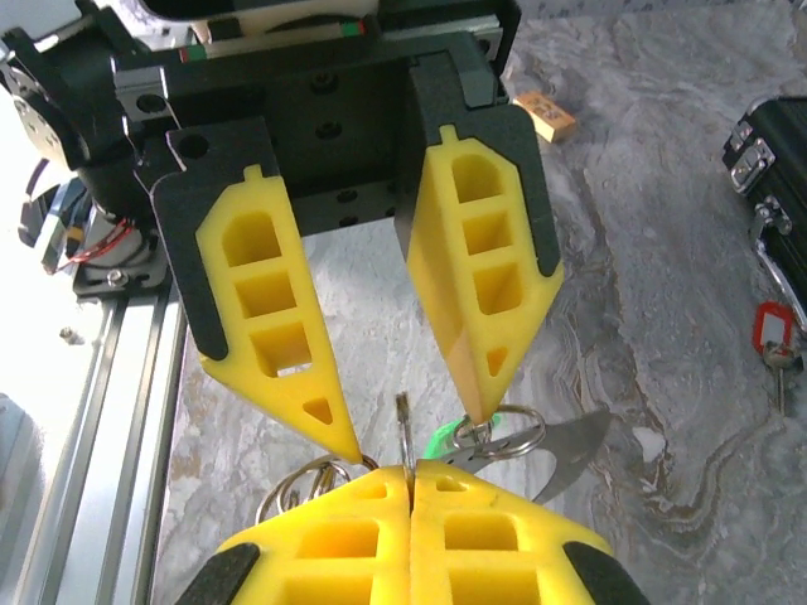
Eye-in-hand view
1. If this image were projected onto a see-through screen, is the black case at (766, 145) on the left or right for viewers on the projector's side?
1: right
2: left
1
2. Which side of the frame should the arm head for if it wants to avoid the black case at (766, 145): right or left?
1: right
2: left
2
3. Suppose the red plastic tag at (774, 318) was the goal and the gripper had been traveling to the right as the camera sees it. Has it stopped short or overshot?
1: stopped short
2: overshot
1
